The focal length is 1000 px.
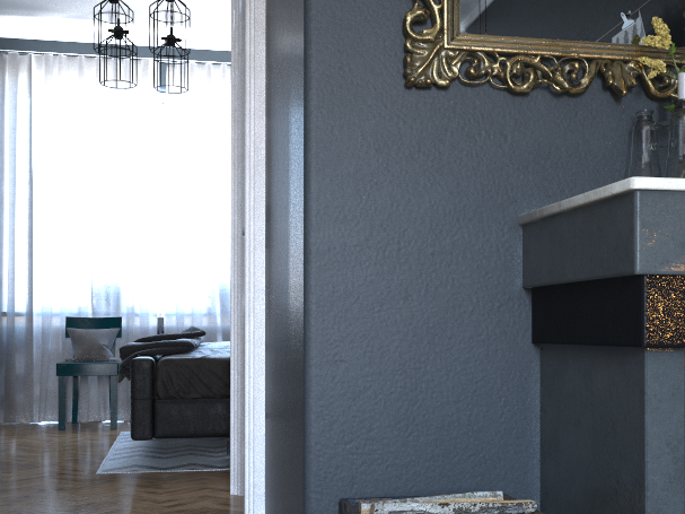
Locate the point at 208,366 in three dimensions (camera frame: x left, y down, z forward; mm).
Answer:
(687, 562, 5154)

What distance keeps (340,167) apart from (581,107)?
0.61 metres

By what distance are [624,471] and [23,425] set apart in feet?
20.7

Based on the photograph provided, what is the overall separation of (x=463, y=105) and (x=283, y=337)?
2.65ft

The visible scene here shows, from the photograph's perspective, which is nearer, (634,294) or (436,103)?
(634,294)

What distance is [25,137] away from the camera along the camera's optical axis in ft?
25.5

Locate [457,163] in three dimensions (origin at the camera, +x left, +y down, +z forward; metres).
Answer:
(-0.27, -0.22, 2.34)

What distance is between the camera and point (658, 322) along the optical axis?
5.79ft

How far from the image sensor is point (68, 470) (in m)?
5.02

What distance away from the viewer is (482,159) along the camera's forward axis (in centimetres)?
235

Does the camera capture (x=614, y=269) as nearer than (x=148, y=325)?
Yes

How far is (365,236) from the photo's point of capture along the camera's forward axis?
2.29 m

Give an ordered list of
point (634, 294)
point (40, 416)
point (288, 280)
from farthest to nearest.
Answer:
point (40, 416), point (288, 280), point (634, 294)

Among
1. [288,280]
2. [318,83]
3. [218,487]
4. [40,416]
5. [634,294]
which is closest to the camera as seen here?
[634,294]

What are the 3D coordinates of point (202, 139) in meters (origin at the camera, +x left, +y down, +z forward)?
(1.08, -0.91, 7.95)

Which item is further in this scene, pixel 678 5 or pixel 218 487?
pixel 218 487

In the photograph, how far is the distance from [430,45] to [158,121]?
5.87 meters

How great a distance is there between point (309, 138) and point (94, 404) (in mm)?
5862

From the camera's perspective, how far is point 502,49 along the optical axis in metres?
2.33

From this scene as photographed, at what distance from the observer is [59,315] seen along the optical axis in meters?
7.69

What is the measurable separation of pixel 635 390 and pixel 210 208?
628 cm

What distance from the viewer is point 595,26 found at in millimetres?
2392

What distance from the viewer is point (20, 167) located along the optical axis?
7754 mm
